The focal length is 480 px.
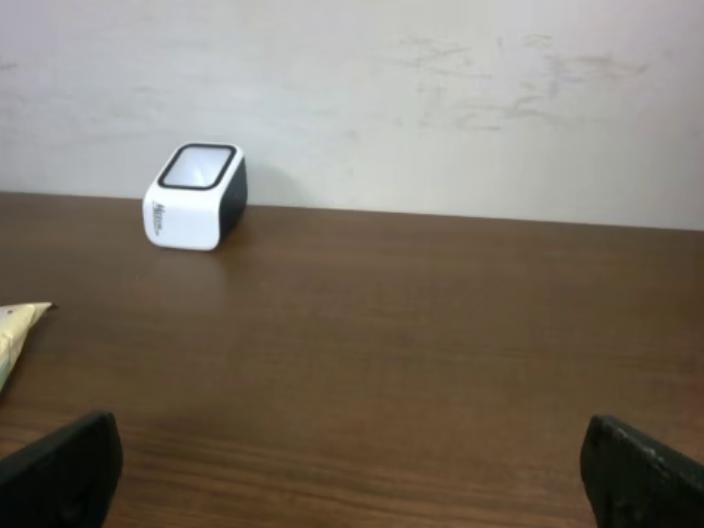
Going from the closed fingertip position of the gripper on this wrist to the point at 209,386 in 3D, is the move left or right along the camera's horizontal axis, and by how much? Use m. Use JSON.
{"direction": "left", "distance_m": 0.104}

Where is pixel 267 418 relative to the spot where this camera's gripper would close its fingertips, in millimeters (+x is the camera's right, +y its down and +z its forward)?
(-56, 70, 227)

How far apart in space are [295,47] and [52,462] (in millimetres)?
555

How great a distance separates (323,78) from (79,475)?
1.792ft

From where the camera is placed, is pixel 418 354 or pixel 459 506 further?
pixel 418 354

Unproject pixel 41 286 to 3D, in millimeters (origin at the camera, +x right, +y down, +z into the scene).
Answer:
(-308, 23, 467)

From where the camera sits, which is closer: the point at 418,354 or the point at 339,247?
the point at 418,354

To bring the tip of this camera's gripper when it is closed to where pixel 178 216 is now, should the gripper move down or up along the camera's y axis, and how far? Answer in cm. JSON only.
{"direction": "up", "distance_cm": 8.7}

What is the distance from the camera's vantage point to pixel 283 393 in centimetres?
34.3

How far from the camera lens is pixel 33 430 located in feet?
1.022

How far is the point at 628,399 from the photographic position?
1.118 ft

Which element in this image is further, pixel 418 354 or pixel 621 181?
pixel 621 181

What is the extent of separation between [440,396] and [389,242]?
247 mm

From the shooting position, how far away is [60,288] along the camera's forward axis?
464 mm

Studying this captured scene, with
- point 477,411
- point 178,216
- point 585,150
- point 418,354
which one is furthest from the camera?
point 585,150

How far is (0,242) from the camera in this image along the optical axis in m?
0.550

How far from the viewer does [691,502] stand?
66 mm

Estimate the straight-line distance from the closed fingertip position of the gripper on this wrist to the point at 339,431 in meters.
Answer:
0.231

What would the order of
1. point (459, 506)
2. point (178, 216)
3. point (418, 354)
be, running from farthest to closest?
1. point (178, 216)
2. point (418, 354)
3. point (459, 506)

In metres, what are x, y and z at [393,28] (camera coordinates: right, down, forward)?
(0.047, -0.263, 0.528)

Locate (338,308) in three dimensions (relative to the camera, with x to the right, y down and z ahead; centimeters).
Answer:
(-1.3, 4.1, 43.7)

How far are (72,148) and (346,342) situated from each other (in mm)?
512

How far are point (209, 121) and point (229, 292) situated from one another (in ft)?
0.866

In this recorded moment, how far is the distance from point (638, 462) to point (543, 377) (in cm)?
30.4

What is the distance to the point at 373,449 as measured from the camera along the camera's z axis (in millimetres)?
301

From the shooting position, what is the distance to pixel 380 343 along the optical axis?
1.294 ft

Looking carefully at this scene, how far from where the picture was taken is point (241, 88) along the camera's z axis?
22.90 inches
